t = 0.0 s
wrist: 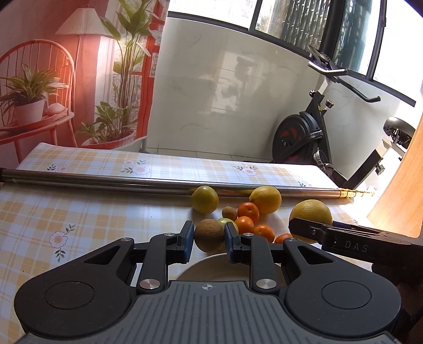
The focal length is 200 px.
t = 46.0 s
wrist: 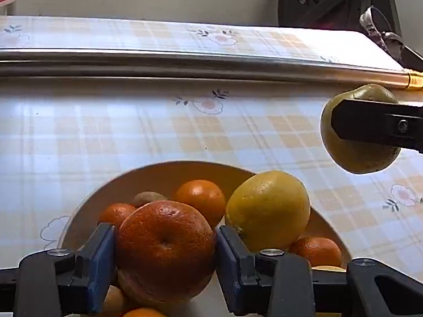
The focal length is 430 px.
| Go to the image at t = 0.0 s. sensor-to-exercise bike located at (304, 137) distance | 115 cm |
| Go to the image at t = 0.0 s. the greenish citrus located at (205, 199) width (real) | 5 cm |
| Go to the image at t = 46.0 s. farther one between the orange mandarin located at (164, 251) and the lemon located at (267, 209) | the lemon |
